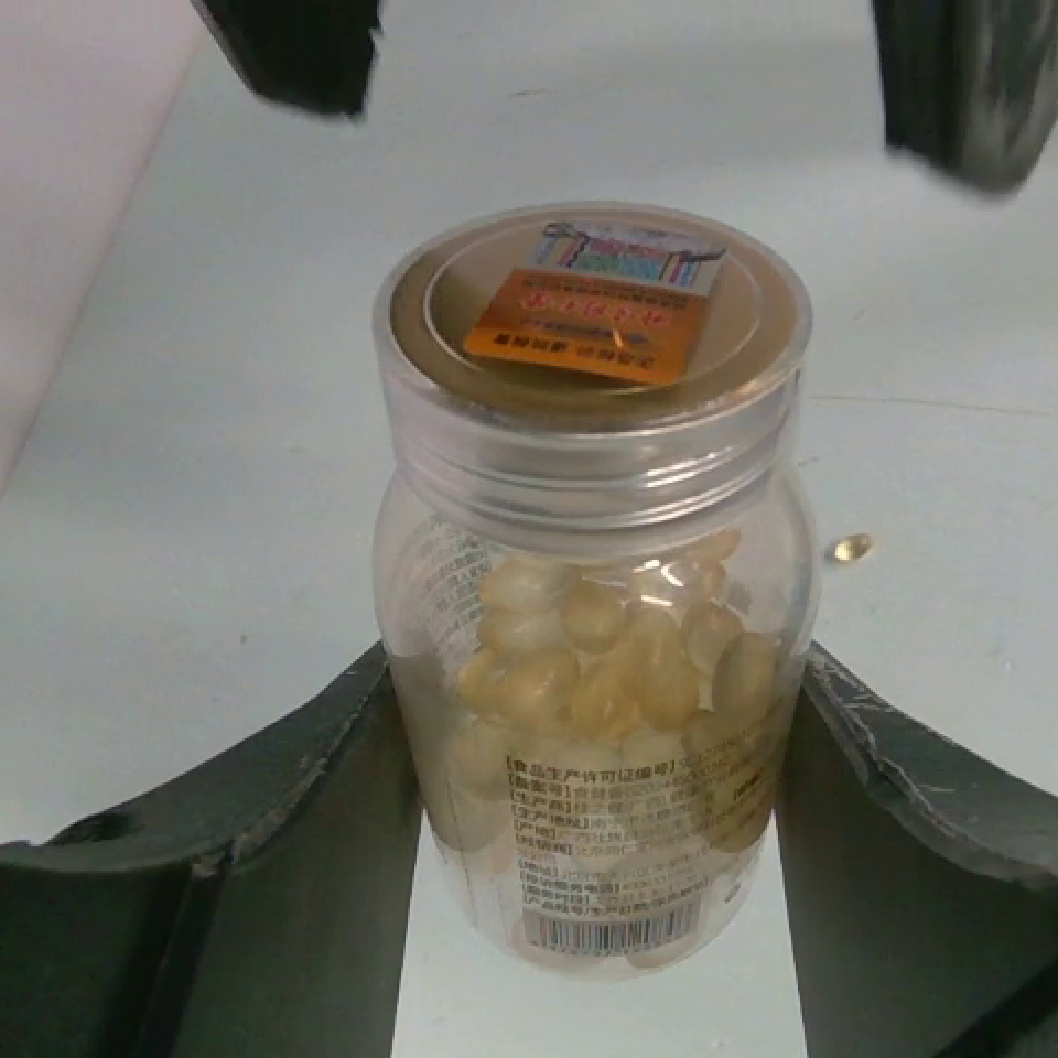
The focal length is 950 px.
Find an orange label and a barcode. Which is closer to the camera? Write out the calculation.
Orange label: at (596, 309), depth ≈ 8.5 cm
Barcode: at (556, 935), depth ≈ 11.5 cm
Compare the depths: 8.5 < 11.5
Closer to the camera: orange label
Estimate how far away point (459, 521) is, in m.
0.086
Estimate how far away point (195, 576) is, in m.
0.511
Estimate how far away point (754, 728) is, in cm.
10.6
